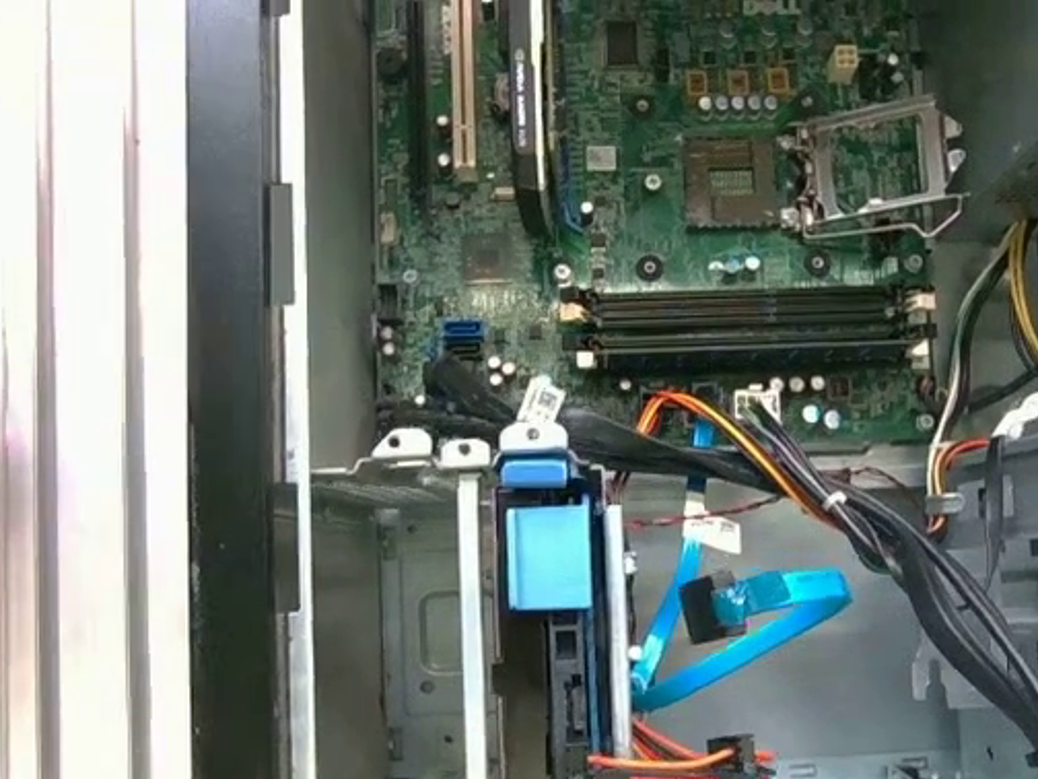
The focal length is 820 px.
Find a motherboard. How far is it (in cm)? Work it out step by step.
Position in the image: (643, 190)
Opposite edges: (379, 221), (936, 221)
Span in pixels = 936 - 379 = 557 px
Physical span: about 23.9 cm
Depth = focal length * physical span / span in pixels = 820 * 23.9 / 557 = 35.2 cm
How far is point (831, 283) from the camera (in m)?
0.362
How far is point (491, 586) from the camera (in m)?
0.216
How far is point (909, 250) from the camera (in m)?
0.363
